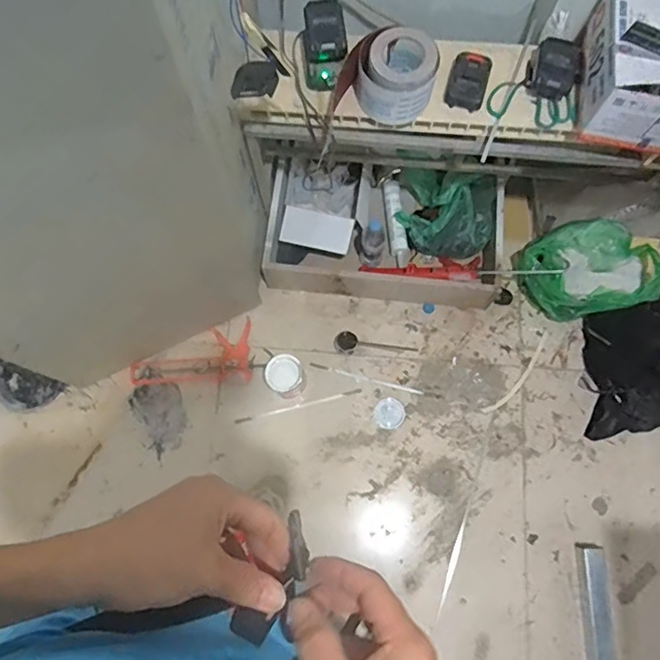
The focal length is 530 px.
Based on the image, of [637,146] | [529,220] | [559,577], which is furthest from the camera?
[529,220]

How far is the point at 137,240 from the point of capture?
90.4cm

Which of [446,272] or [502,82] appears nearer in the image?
[502,82]

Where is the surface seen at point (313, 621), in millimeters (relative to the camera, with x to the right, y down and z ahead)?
(-10, 178, 325)

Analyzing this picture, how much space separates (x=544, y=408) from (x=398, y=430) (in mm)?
407

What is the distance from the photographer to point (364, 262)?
1507 mm

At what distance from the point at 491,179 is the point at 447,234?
0.189 m

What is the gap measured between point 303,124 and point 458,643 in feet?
4.144

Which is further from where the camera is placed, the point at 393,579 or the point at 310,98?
the point at 393,579

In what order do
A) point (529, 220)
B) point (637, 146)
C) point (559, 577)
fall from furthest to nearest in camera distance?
point (529, 220) → point (559, 577) → point (637, 146)

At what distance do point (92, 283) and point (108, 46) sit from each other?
461 mm

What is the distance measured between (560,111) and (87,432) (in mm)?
1416

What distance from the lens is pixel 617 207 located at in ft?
5.004

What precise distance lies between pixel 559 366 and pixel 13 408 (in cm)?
153.0

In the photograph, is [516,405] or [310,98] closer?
[310,98]

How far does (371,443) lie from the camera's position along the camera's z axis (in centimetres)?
142.9

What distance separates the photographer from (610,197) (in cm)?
154.4

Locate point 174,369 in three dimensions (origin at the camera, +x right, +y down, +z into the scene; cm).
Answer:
(-43.7, 11.1, 149.9)

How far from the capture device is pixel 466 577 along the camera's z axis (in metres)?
1.343

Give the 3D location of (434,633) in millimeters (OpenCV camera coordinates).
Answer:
(255, 739, 1296)

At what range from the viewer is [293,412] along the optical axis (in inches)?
57.55

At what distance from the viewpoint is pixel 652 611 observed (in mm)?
1331

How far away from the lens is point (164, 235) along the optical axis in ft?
3.123
